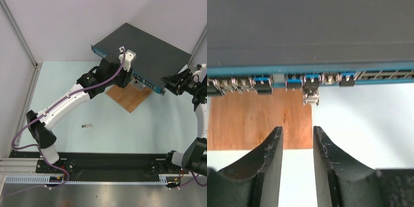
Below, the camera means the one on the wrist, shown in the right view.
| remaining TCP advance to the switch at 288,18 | 81 millimetres. |
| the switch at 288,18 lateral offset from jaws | 7 millimetres to the left. |
